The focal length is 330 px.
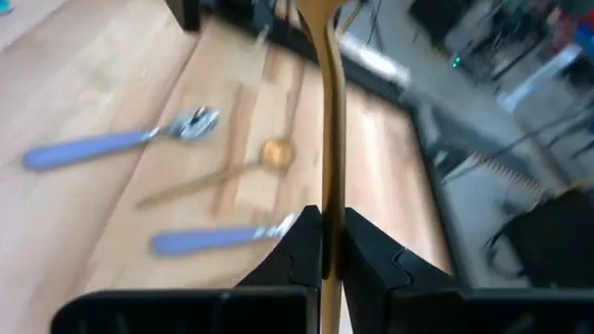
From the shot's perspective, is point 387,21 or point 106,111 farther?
point 387,21

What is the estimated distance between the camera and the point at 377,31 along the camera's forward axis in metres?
3.260

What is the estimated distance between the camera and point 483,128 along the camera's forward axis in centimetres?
312.8

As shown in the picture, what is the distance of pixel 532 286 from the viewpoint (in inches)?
75.23

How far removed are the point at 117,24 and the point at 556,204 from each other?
232.5 centimetres

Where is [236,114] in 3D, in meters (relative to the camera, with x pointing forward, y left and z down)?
(0.391, 0.071, -0.062)

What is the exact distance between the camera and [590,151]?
3.581 metres

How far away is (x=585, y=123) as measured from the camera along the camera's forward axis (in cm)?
369.7

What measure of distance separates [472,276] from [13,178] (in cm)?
47.0

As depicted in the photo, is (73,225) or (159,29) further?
(159,29)

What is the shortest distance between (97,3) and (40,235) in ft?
0.949

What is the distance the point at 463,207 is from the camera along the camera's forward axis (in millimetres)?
2106

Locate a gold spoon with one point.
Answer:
[330, 130]

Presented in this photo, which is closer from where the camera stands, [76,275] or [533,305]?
[533,305]

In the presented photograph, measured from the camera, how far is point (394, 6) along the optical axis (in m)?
4.127

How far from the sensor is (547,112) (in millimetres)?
3911

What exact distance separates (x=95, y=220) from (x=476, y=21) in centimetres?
465.1

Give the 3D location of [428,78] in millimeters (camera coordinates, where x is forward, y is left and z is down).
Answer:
(3179, -1286, -863)
